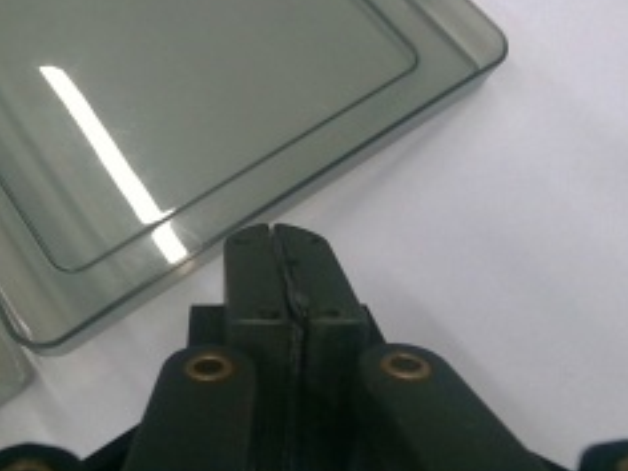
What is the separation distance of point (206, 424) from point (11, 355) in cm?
9.3

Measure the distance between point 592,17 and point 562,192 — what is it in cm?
5.4

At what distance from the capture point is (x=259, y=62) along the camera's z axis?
0.518 feet

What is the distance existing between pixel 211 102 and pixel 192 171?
2.0 cm

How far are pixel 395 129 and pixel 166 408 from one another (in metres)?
0.112

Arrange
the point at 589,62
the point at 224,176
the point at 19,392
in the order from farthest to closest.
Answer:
the point at 589,62 → the point at 224,176 → the point at 19,392

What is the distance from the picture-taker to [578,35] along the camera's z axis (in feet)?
0.560

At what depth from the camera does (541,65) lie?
0.548 feet

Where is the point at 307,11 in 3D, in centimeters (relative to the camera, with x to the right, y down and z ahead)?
(-0.2, -6.3, 16.4)

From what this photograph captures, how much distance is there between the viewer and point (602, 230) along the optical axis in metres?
0.156

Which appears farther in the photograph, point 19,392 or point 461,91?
point 461,91

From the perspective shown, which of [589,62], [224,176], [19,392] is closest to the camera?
[19,392]

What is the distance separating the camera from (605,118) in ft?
0.540

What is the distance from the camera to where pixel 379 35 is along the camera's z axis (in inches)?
6.47

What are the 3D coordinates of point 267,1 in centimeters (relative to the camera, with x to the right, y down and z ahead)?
(-1.4, -6.6, 16.4)

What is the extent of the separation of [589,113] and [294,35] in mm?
80

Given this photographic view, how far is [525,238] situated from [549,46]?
0.056m

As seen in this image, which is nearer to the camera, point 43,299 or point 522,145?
point 43,299

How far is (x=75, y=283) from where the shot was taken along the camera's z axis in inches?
5.34

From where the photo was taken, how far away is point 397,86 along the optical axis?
0.161m

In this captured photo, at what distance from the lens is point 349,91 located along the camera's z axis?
0.159 metres

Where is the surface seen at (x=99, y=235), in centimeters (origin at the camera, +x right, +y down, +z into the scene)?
(-5.4, 0.0, 14.0)

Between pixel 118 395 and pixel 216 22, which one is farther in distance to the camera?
pixel 216 22
